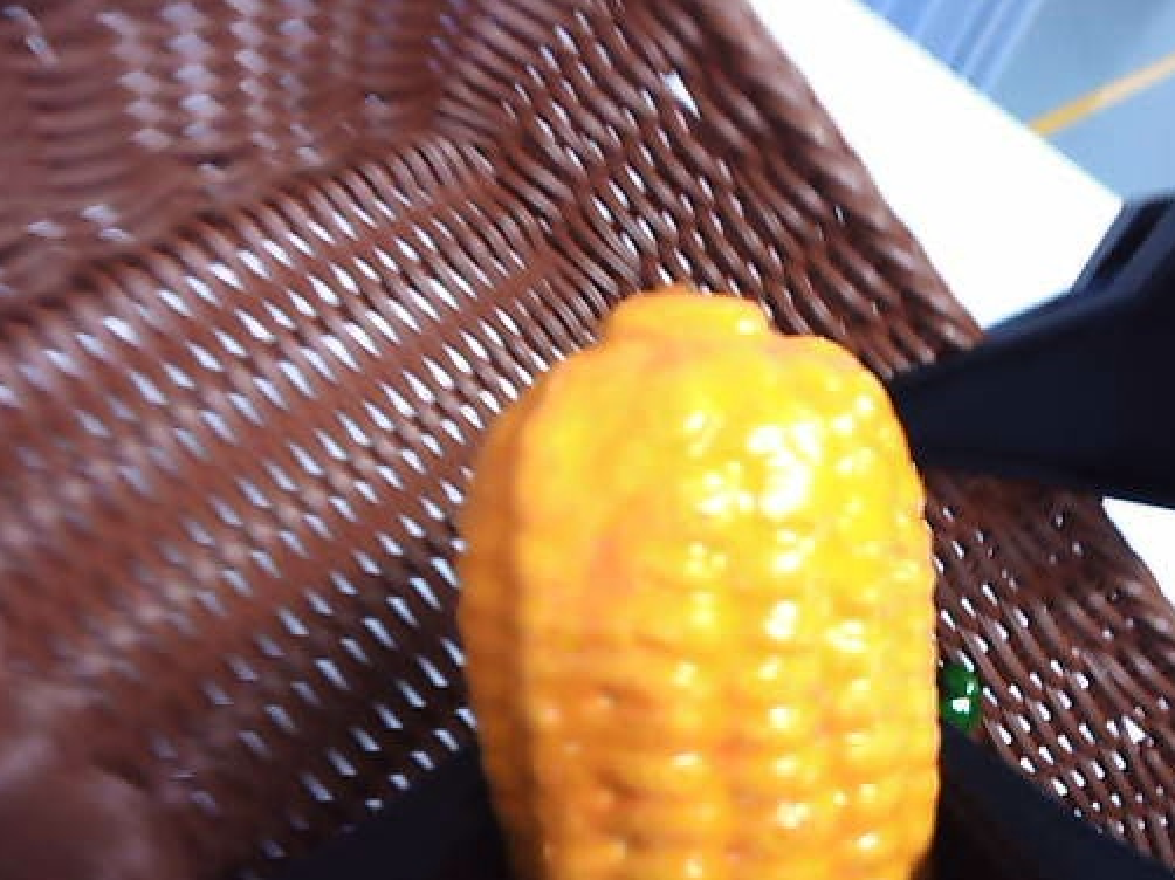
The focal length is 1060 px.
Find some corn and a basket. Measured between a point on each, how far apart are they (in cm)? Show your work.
Corn: at (698, 616), depth ~ 8.8 cm
Basket: at (293, 211), depth ~ 23.7 cm
Difference across the image ~ 12.1 cm
Depth difference = 23.7 - 8.8 = 14.9 cm
Distance = sqrt(difference across the image**2 + depth difference**2) = sqrt(12.1**2 + 14.9**2) = 19.2 cm
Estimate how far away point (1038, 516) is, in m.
0.237
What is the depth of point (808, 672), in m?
0.092
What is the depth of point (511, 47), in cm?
25.0
